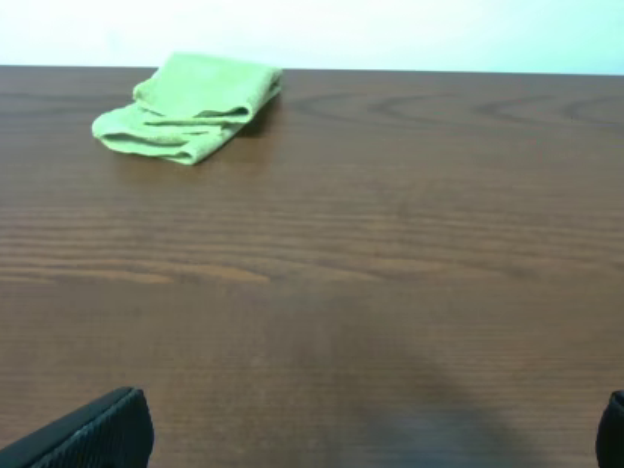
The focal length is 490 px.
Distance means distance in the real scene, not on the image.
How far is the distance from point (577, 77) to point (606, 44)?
57 mm

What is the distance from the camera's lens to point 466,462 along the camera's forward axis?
23.0cm

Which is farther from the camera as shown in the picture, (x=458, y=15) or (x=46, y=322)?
(x=458, y=15)

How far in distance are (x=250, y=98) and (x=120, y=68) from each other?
22.8 centimetres

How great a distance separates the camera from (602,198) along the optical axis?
388 mm

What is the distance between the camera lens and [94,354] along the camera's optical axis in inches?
11.49

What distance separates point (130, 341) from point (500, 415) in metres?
0.212

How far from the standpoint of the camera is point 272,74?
1.644 feet

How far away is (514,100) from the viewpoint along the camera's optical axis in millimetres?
532

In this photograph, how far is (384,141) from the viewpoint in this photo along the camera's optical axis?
0.466 m

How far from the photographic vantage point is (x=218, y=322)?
12.04 inches

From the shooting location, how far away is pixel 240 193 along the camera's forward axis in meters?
0.406

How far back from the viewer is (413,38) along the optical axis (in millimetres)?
589

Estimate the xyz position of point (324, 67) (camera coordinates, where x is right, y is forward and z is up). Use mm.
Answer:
(17, 616, 207)

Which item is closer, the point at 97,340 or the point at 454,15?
the point at 97,340

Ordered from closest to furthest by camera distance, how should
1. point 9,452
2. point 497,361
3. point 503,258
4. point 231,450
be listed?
point 9,452 < point 231,450 < point 497,361 < point 503,258

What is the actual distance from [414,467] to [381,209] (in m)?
0.204

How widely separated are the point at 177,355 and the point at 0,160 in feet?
0.924

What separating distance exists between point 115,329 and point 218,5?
0.427 metres

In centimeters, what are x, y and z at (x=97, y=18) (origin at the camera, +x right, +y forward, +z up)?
(-24.7, 60.5, 25.0)

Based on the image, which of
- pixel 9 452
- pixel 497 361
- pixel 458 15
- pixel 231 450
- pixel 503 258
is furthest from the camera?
pixel 458 15

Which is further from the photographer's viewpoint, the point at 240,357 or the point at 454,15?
the point at 454,15

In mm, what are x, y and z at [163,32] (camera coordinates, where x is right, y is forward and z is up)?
(-173, 608, 239)
